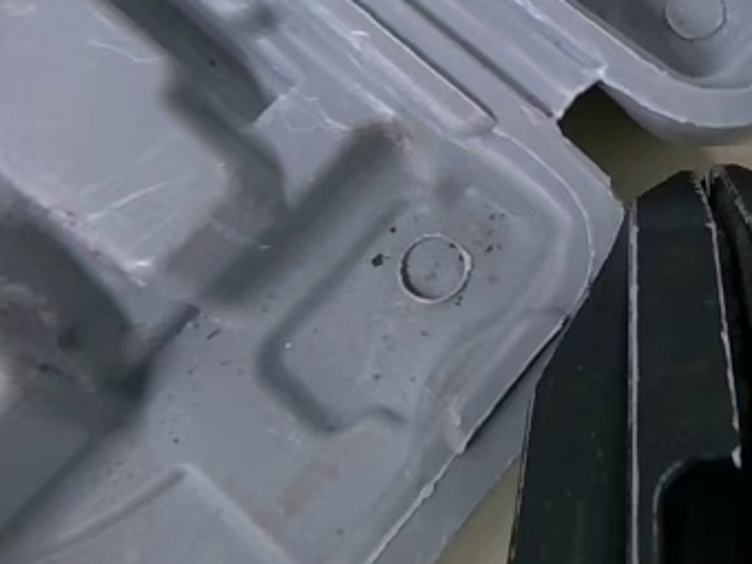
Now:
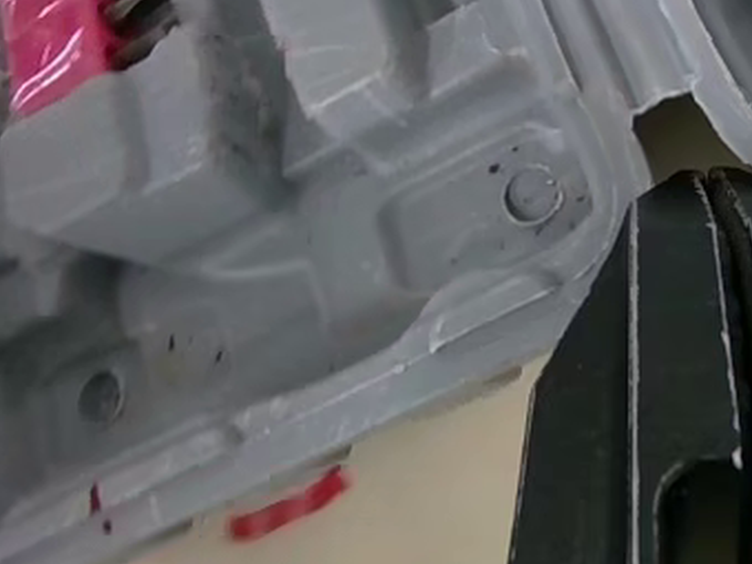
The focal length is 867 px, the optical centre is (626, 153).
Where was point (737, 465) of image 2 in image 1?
on the gripper
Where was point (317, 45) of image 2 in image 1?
moved
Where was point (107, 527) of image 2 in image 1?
out of view
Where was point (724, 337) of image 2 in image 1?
on the gripper
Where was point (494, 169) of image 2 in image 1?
moved
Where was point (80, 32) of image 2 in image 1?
out of view
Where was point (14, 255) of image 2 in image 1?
out of view
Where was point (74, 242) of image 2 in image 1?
out of view
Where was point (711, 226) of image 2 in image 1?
on the gripper
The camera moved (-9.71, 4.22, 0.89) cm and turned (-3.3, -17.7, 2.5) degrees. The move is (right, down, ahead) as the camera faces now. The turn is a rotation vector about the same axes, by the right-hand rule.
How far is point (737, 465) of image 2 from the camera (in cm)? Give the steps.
In image 1: it moves with the camera, so can't triangulate
Depth by eye ≈ 5.8 cm
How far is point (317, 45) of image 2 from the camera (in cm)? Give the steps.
In image 1: it moved, so can't triangulate
Depth by eye ≈ 11.9 cm
